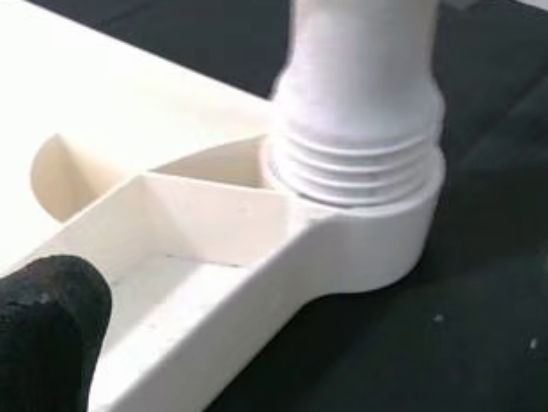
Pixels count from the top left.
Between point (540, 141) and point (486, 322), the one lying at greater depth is point (540, 141).
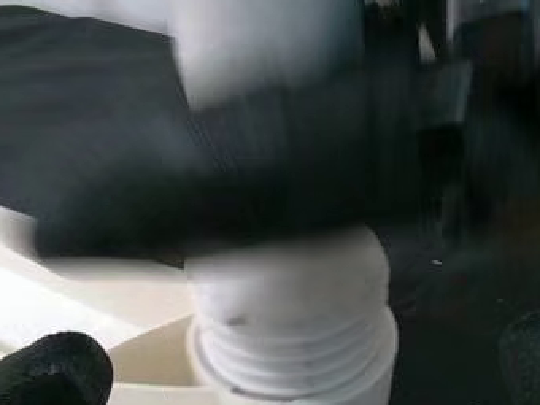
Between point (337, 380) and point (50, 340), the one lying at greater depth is point (337, 380).
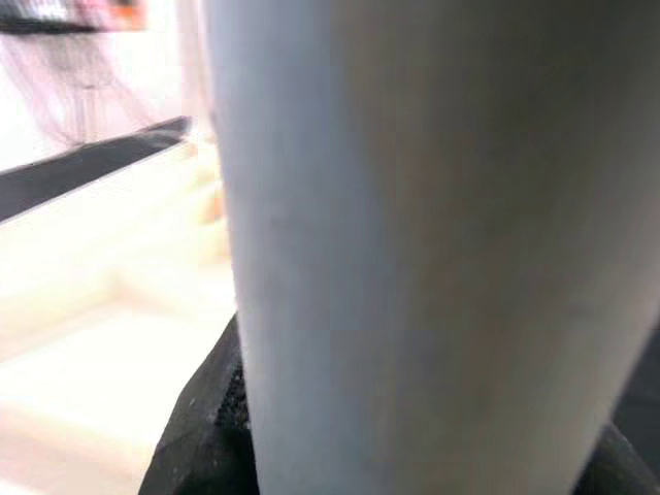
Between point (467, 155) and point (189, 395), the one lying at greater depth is point (189, 395).
